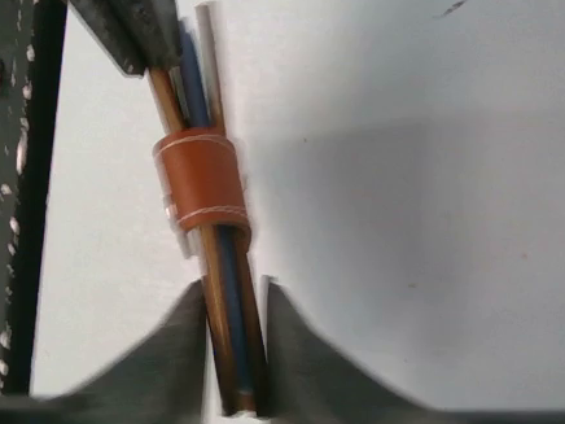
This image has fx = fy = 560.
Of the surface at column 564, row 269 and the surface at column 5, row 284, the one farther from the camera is the surface at column 5, row 284.
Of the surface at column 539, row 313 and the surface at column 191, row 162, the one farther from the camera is the surface at column 539, row 313.
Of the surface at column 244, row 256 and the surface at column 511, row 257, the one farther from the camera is the surface at column 511, row 257.
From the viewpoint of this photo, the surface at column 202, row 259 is 11.6 cm away.
